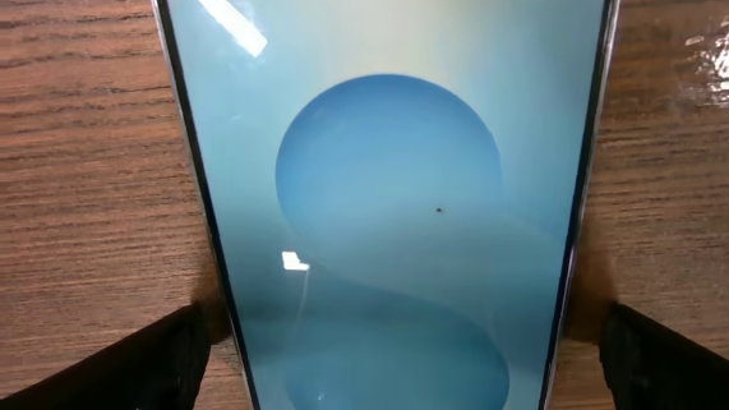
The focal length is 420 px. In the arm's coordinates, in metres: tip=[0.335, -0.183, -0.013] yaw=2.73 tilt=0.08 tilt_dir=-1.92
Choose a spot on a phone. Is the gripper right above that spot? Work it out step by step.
Phone: at (390, 72)
Spot straight below the gripper: (405, 327)
Gap right in the picture ≈ -0.003 m
Gap up in the picture ≈ 0.057 m
Picture right, in the arm's axes = (cos(yaw), sin(yaw)) = (cos(2.73), sin(2.73)) = (-0.916, 0.400)
Picture up, in the arm's axes = (-sin(yaw), cos(yaw)) = (-0.400, -0.916)
Move = gap right * picture right + gap up * picture up = -0.003 * (-0.916, 0.400) + 0.057 * (-0.400, -0.916) = (-0.020, -0.053) m
New position = tip + move = (0.335, -0.183) + (-0.020, -0.053) = (0.315, -0.236) m
Distance to move = sqrt((-0.020)^2 + (-0.053)^2) = 0.057 m
Lined up (within 0.02 m)? 0.057 >= 0.02, so no
